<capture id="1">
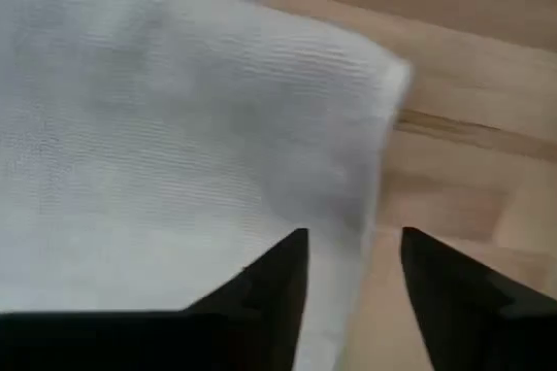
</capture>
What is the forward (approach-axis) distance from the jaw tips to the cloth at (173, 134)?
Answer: 1.3 cm.
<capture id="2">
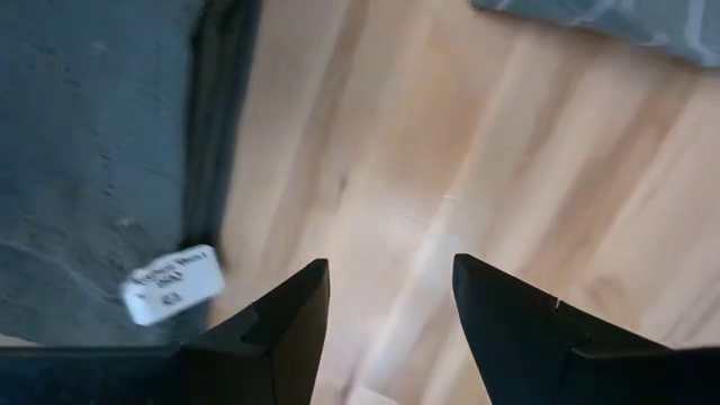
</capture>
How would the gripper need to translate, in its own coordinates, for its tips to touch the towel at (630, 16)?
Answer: Right 12.3 cm; up 8.3 cm; forward 10.5 cm.
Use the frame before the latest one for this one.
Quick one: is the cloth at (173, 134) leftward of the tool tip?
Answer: Yep.
